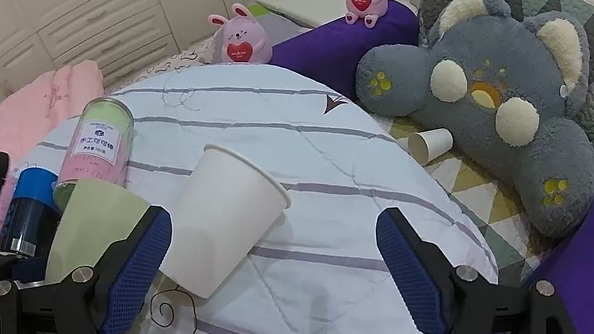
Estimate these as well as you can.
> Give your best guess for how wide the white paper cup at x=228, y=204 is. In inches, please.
2.2 inches.
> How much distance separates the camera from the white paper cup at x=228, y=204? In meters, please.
0.181 meters.
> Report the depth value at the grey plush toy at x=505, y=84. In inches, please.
18.6 inches.
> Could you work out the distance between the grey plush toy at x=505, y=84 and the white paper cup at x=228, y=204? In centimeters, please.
57.4 centimeters.
